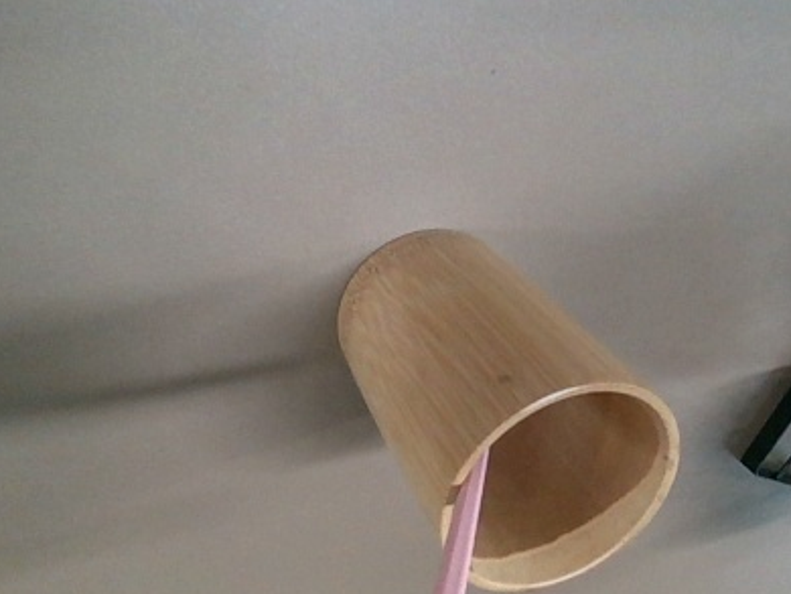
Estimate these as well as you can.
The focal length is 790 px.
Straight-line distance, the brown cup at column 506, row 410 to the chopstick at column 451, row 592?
Around 6.7 cm, point to point.
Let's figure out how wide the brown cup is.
7.3 cm wide.
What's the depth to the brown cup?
The camera is 22.6 cm from the brown cup.
